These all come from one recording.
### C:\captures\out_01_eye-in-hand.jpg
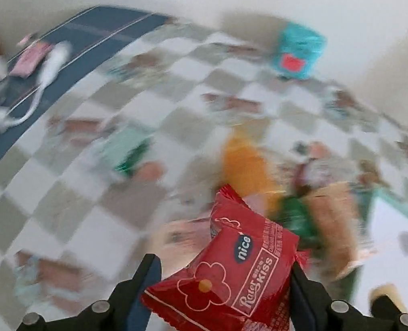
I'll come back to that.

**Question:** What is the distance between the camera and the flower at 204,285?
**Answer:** Depth: 8.2 cm.

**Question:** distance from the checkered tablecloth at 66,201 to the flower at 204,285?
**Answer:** Looks like 24.3 cm.

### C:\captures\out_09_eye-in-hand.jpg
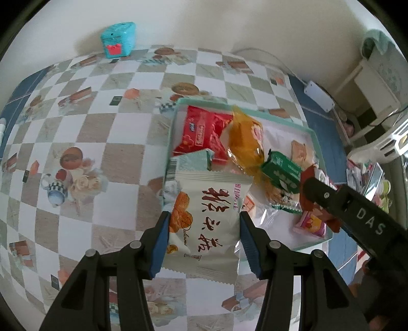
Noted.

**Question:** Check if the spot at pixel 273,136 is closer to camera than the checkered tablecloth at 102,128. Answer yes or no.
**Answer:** no

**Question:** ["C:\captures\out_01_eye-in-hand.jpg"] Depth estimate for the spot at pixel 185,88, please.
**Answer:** 38.6 cm from the camera.

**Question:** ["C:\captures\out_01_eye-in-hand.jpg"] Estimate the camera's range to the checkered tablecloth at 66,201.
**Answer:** Roughly 26.0 cm.

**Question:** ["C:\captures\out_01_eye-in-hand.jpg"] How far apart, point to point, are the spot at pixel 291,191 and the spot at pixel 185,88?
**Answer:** It comes to 22.8 cm.

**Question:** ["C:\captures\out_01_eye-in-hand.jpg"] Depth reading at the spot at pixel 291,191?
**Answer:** It's about 28.5 cm away.

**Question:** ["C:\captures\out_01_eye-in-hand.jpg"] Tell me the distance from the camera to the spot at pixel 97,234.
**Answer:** Depth: 24.5 cm.

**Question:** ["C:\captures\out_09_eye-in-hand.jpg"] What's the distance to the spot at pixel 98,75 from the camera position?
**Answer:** Approximately 25.0 cm.

